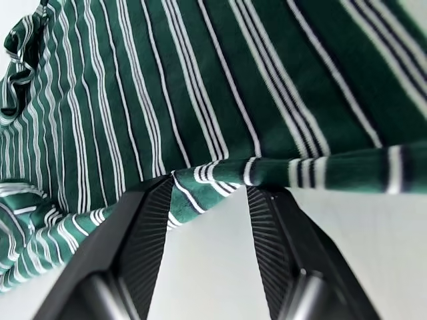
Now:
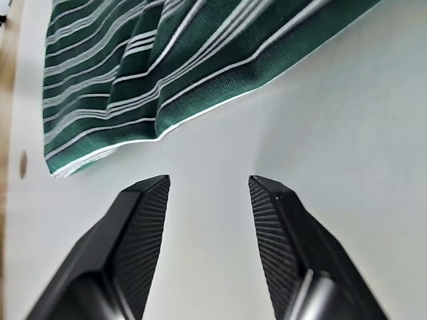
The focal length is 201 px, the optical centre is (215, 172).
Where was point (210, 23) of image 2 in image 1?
moved
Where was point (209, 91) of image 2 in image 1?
moved
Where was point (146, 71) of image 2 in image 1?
moved
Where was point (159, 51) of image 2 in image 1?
moved
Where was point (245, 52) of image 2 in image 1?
moved
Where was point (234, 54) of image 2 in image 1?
moved
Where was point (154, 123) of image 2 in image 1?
moved
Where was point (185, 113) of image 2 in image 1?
moved
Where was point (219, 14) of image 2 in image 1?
moved
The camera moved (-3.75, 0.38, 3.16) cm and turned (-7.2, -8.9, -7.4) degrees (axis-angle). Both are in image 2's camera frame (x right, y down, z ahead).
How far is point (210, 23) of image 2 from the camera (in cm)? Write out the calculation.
In image 1: it moved, so can't triangulate
Estimated depth ≈ 11.2 cm
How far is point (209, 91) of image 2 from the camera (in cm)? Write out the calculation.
In image 1: it moved, so can't triangulate
Estimated depth ≈ 11.8 cm
